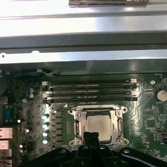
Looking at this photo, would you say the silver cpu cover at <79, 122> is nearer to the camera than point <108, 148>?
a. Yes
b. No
b
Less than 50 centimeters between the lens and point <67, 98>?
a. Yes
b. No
a
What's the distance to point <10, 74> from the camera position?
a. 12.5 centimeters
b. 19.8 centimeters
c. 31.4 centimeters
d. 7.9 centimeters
b
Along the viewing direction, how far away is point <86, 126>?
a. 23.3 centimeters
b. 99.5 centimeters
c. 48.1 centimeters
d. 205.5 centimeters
a
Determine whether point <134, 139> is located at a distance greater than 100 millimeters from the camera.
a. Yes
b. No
a
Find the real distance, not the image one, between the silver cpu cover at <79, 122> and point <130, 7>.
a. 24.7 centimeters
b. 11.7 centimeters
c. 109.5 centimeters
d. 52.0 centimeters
a
